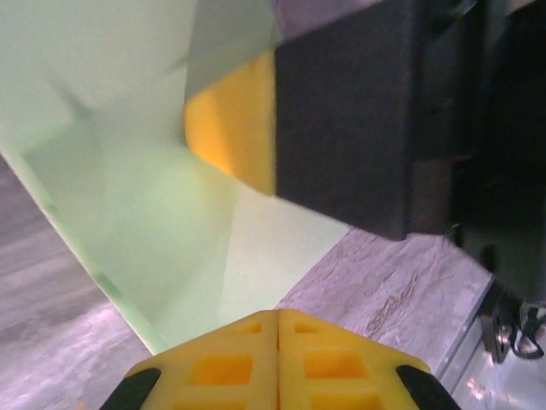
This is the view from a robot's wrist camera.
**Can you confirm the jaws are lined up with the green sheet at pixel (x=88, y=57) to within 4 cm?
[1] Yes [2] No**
[2]

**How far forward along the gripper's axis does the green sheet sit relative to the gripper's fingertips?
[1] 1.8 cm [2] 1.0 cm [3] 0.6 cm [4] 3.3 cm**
[4]

